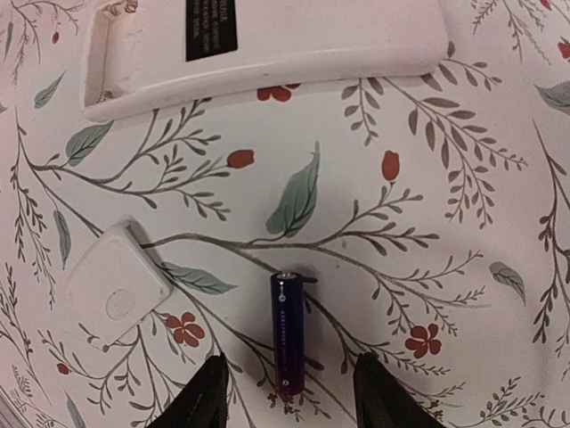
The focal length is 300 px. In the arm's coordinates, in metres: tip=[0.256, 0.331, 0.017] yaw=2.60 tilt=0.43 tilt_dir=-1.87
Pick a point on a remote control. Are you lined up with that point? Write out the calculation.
Remote control: at (268, 40)
Spot straight below the gripper: (289, 369)
Gap right in the image ≈ -0.002 m
Gap up in the image ≈ 0.103 m
Image right, in the arm's axes = (cos(yaw), sin(yaw)) = (cos(2.60), sin(2.60)) = (-0.857, 0.516)
Image up, in the arm's axes = (-sin(yaw), cos(yaw)) = (-0.516, -0.857)
Move = gap right * image right + gap up * image up = -0.002 * (-0.857, 0.516) + 0.103 * (-0.516, -0.857) = (-0.051, -0.089) m
New position = tip + move = (0.256, 0.331) + (-0.051, -0.089) = (0.205, 0.242) m
Length of the move = sqrt((-0.051)^2 + (-0.089)^2) = 0.103 m
Lined up (within 0.02 m)? 0.103 >= 0.02, so no
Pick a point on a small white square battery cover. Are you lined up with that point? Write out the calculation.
Small white square battery cover: at (117, 295)
Spot straight below the gripper: (289, 369)
Gap right in the image ≈ -0.068 m
Gap up in the image ≈ 0.021 m
Image right, in the arm's axes = (cos(yaw), sin(yaw)) = (cos(2.60), sin(2.60)) = (-0.857, 0.516)
Image up, in the arm's axes = (-sin(yaw), cos(yaw)) = (-0.516, -0.857)
Move = gap right * image right + gap up * image up = -0.068 * (-0.857, 0.516) + 0.021 * (-0.516, -0.857) = (0.047, -0.053) m
New position = tip + move = (0.256, 0.331) + (0.047, -0.053) = (0.303, 0.278) m
Length of the move = sqrt(0.047^2 + (-0.053)^2) = 0.071 m
Lined up (within 0.02 m)? 0.071 >= 0.02, so no
